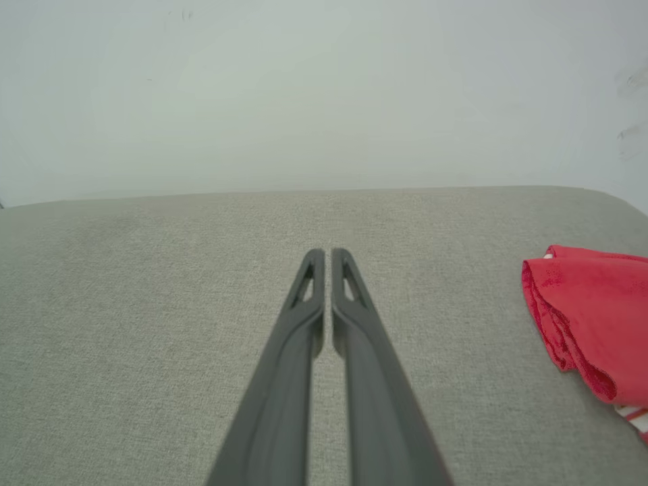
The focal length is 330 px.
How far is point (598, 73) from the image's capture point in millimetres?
509

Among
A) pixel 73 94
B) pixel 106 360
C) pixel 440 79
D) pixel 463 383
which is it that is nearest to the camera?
pixel 463 383

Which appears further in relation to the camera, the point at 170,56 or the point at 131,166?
the point at 131,166

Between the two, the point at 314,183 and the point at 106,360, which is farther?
the point at 314,183

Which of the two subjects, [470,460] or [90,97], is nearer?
[470,460]

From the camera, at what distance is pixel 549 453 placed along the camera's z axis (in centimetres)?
20.0

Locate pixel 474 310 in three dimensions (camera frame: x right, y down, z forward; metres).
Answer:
(0.130, 0.058, 0.284)

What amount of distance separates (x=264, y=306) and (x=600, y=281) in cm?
28.3

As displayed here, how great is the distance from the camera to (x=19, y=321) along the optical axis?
0.319m

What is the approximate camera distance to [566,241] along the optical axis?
353 millimetres

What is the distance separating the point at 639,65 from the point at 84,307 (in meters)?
0.834

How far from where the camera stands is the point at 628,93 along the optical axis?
1.707ft

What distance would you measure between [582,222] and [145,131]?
2.464ft

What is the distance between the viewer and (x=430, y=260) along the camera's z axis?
339 mm

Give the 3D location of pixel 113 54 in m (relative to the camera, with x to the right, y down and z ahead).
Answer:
(-0.381, -0.342, 0.581)

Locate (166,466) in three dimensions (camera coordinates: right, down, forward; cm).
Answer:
(-10.3, 14.7, 21.3)

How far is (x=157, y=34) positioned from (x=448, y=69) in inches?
19.53

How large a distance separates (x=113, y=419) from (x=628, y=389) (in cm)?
34.2

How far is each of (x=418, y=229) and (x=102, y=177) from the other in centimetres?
72.1

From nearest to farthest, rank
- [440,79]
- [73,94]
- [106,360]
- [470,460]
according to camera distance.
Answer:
[470,460]
[106,360]
[440,79]
[73,94]

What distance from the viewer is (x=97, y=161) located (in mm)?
718

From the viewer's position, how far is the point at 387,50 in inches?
20.77

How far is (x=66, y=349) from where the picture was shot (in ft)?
0.938
